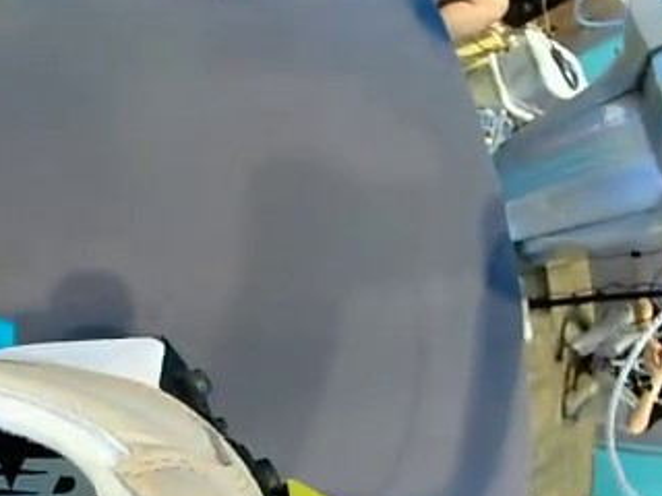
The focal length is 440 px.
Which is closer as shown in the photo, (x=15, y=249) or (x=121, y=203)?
(x=15, y=249)

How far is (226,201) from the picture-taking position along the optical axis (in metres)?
0.420

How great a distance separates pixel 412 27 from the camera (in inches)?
24.95

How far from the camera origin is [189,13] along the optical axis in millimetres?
449

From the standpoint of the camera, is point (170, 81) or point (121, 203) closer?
point (121, 203)

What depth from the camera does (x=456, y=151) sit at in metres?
0.606

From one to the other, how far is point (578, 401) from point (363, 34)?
202.8cm

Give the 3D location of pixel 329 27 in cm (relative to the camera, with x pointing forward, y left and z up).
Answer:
(54.6, -0.9, 30.2)

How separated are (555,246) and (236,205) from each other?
0.811m

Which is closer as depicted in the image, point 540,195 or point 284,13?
point 284,13

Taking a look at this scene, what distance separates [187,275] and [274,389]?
137mm

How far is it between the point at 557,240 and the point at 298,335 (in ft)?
2.465

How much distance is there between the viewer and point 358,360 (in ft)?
1.495

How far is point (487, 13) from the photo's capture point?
1.294 metres

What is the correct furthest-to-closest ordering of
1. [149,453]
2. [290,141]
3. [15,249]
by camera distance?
[290,141] → [15,249] → [149,453]

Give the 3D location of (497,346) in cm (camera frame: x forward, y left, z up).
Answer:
(57.2, -23.7, -12.8)

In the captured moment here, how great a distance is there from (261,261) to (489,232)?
350mm

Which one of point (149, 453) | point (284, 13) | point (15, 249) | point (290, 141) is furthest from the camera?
point (284, 13)

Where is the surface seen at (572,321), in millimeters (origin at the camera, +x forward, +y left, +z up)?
(1997, -1258, -321)

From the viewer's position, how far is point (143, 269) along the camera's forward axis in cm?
36.6

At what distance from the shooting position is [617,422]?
1573 mm

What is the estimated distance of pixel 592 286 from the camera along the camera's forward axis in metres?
2.050

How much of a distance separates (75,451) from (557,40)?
322.7cm
